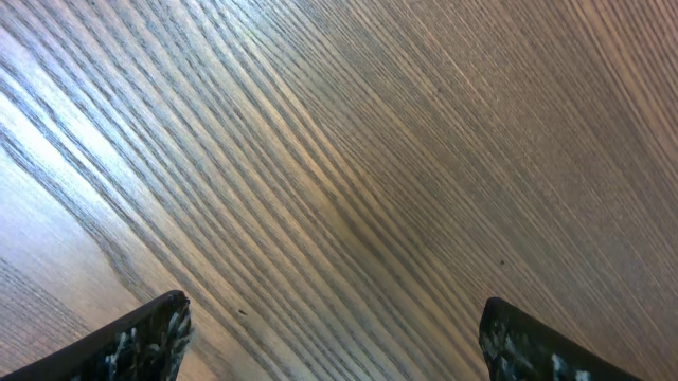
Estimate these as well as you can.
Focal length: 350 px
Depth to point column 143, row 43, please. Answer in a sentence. The camera is 14.3 cm from point column 143, row 43.
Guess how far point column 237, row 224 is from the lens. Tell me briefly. 16.3 cm.
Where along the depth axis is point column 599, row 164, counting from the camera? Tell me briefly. Close to 17.3 cm.
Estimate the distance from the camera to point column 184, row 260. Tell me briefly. Estimated at 16.5 cm.
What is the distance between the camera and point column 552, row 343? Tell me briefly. Roughly 6.7 cm.
